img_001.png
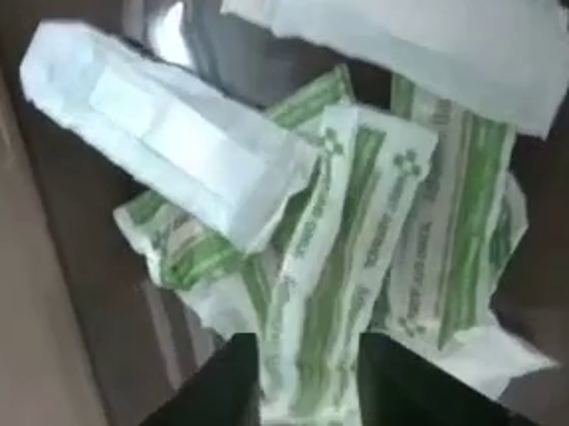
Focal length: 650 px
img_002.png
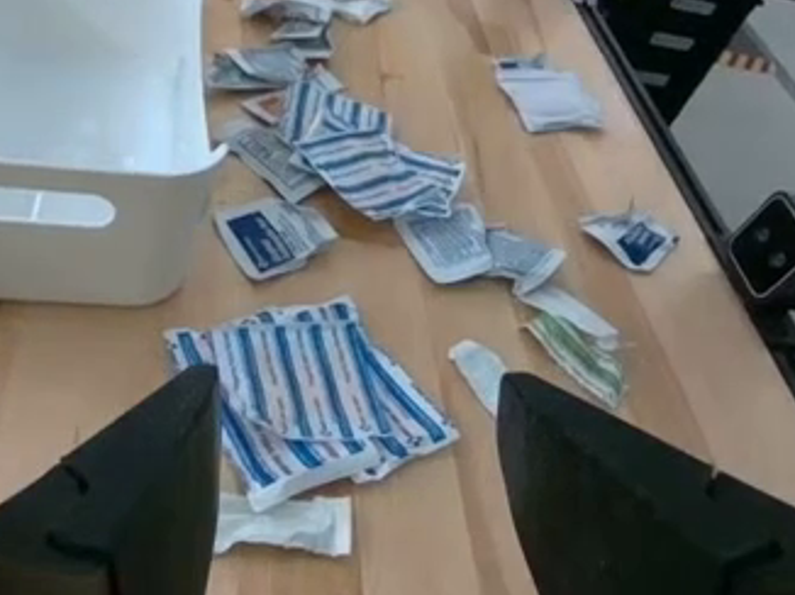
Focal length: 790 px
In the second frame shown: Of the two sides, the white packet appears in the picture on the left.
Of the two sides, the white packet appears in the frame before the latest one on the left.
